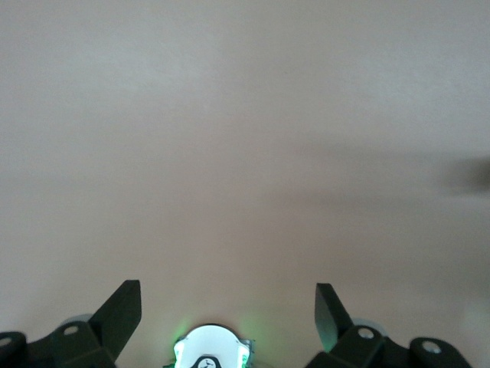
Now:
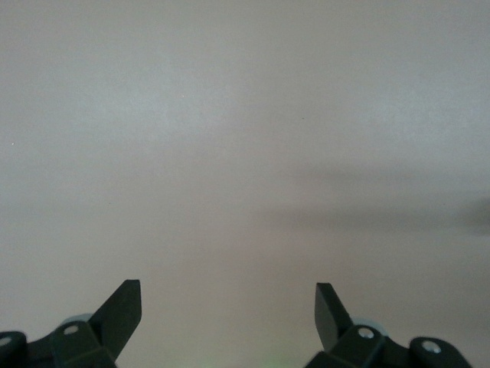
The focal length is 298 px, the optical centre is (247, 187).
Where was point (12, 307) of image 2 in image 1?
[1, 255]
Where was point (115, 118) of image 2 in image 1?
[95, 68]
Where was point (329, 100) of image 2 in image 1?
[313, 54]
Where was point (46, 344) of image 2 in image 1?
on the gripper
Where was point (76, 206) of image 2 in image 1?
[58, 158]
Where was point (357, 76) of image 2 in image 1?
[343, 30]
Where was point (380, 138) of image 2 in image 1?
[363, 96]
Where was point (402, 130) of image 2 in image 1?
[385, 88]
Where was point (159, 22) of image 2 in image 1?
out of view
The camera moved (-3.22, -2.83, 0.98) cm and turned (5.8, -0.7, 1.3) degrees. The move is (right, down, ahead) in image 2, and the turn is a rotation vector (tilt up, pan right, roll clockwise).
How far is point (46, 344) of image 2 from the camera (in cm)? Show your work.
In image 1: it moves with the camera, so can't triangulate
Estimated depth ≈ 10.5 cm
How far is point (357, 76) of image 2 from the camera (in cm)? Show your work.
In image 1: (343, 30)
Lens distortion: small
Without the rotation = (343, 30) rotated by (-5.8, 0.7, -1.3) degrees = (339, 64)
Disparity in x = 339 - 357 = -18 px
Pixels from centre = 339 - 247 = 92 px
Depth = (focal length * move right - pixels from centre * move ahead) / disparity = (298 * (-3.22) - 92 * 0.98) / (-18) = (-959.56 - 90.16) / (-18) = -1049.72 / (-18) = 58.3 cm
